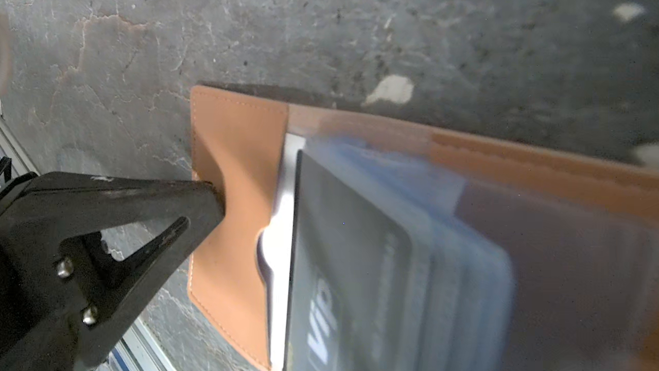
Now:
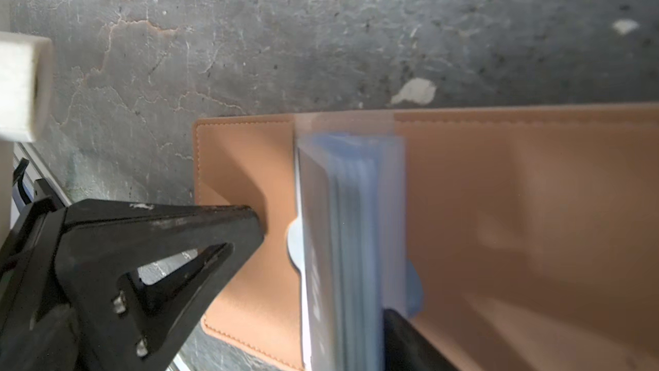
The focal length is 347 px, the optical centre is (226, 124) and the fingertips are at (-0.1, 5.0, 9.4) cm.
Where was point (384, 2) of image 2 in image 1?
out of view
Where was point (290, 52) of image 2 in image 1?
[260, 47]
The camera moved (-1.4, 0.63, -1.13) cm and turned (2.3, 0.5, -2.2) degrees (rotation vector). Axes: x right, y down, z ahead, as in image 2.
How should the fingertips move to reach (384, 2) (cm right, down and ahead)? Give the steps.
Match in image 1: out of view, so can't triangulate
Estimated depth ≈ 11.4 cm
Right of the camera ≈ 5.2 cm
Down from the camera ≈ -3.8 cm
From the fingertips = (right, down, depth) - fingertips = (5.2, -3.8, 11.4) - (-0.1, 5.0, 9.4) = (5.3, -8.8, 2.0) cm
Would the fingertips close on that exact spot? no
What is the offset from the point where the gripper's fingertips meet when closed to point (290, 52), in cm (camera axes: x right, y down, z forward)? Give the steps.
Match in image 1: (260, 47)
Lens distortion: small
With the camera's turn undone = (260, 47) rotated by (-2.3, -0.5, 2.2) degrees = (259, 63)
Parallax in x = 259 - 290 = -31 px
Pixels from centre = 259 - 226 = 33 px
Depth = (focal length · move right - pixels from centre · move ahead) / parallax = (347 · (-1.4) - 33 · (-1.13)) / (-31) = (-485.8 - (-37.29)) / (-31) = -448.51 / (-31) = 14.5 cm
Right of the camera ≈ 2.7 cm
Down from the camera ≈ -2.8 cm
From the fingertips = (right, down, depth) - fingertips = (2.7, -2.8, 14.5) - (-0.1, 5.0, 9.4) = (2.8, -7.8, 5.1) cm
Would the fingertips close on that exact spot? no
